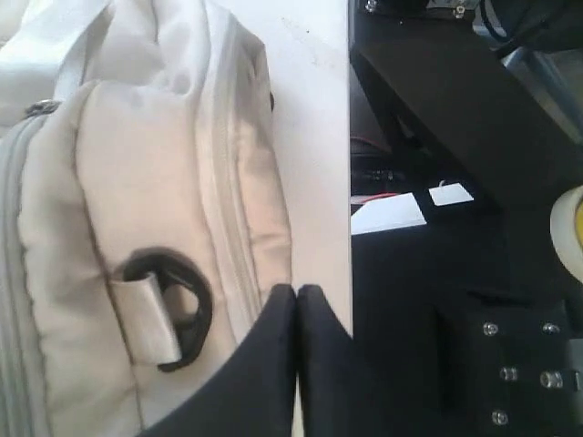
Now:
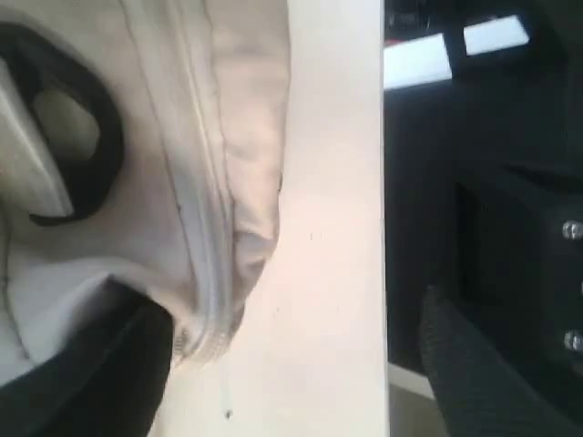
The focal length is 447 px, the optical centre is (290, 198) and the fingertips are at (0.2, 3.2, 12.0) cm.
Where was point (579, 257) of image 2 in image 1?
[500, 349]
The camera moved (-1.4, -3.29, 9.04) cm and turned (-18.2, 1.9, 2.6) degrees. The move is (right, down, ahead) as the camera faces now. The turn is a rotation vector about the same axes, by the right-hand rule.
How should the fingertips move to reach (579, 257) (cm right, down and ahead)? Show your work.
In image 1: (500, 349)
Lens distortion: small
Without the rotation = (500, 349) rotated by (18.2, -1.9, -2.6) degrees = (475, 192)
Shift in x = 475 − 579 = -104 px
Pixels from centre = 475 − 290 = 185 px
Depth = (focal length × move right − pixels from centre × move ahead) / shift = (447 × (-1.4) − 185 × 9.04) / (-104) = (-625.8 − 1672.4) / (-104) = -2298.2 / (-104) = 22.1 cm
Right of the camera ≈ 14.1 cm
Down from the camera ≈ 2.9 cm
From the fingertips = (right, down, depth) − fingertips = (14.1, 2.9, 22.1) − (0.2, 3.2, 12.0) = (13.9, -0.3, 10.1) cm
Would closing now pinch that exact spot? no
